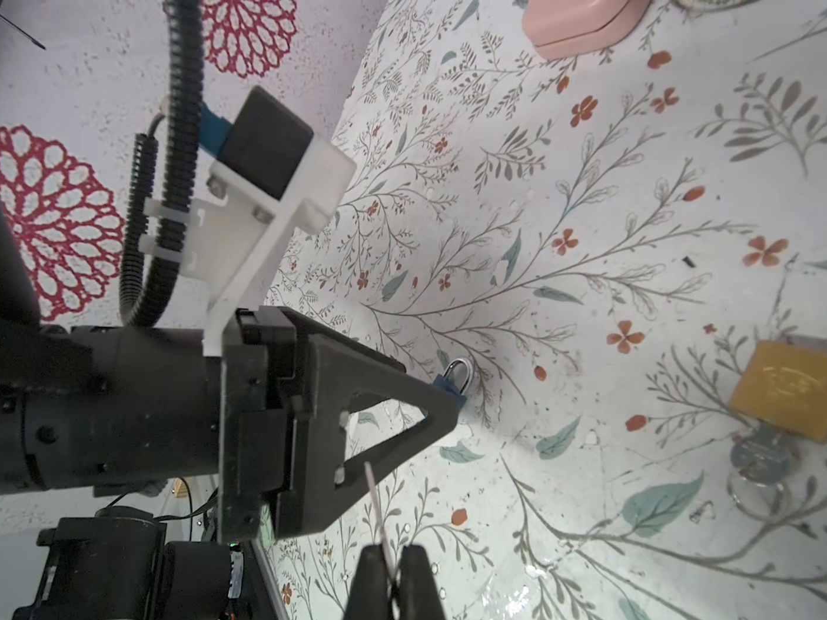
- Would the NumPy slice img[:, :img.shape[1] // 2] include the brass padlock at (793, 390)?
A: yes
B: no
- B
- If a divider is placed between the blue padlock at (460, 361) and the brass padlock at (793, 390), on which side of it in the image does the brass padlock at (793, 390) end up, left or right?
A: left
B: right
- B
